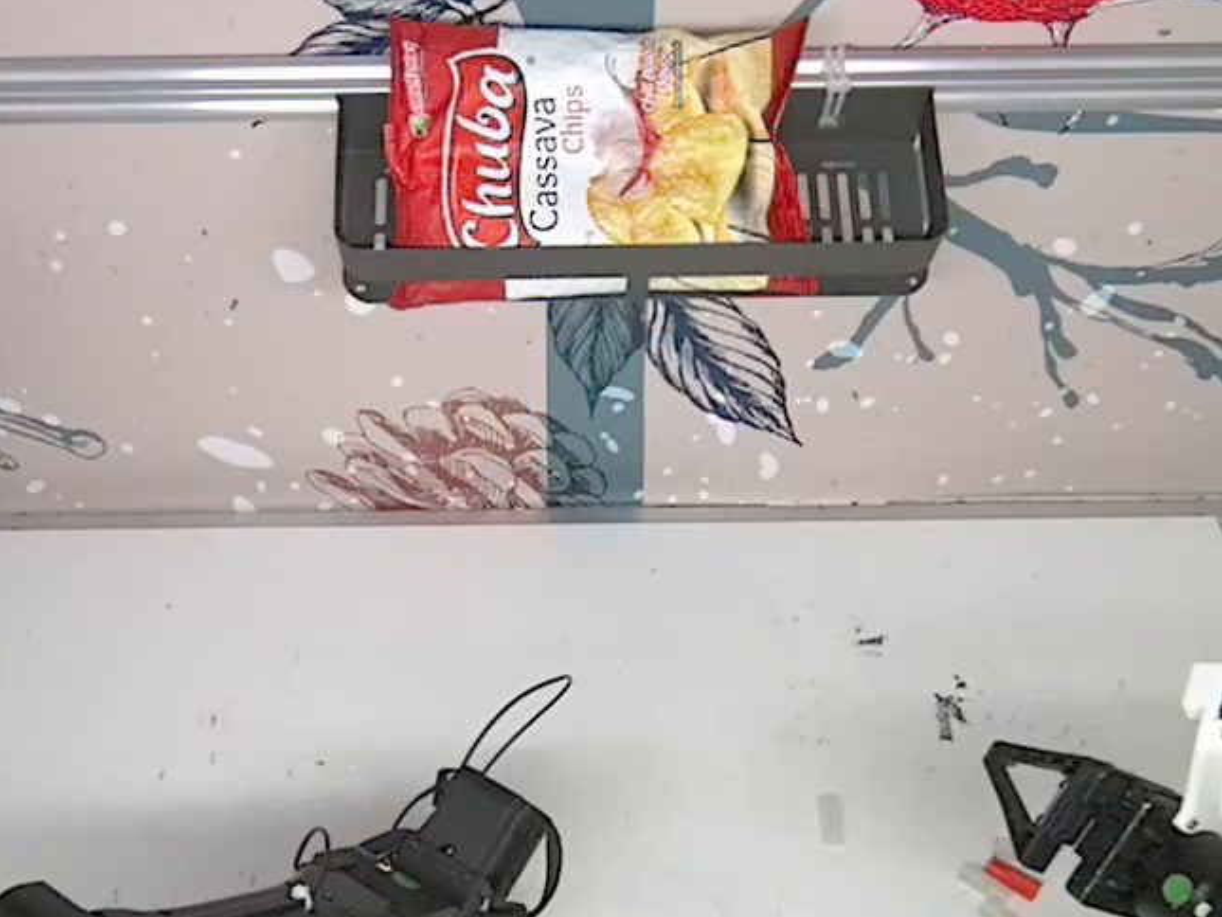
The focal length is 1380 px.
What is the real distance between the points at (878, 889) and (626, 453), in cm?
45.2
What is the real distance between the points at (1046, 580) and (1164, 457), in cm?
16.3
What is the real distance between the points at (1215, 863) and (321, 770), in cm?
63.9
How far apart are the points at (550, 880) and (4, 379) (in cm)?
69.3
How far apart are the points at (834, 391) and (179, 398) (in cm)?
56.4
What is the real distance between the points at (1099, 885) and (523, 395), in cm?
67.2
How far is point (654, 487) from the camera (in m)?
1.265
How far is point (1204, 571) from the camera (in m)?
1.210
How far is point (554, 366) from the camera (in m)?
1.172
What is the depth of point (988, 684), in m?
1.114
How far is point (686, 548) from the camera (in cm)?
124.4
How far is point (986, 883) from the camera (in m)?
0.984
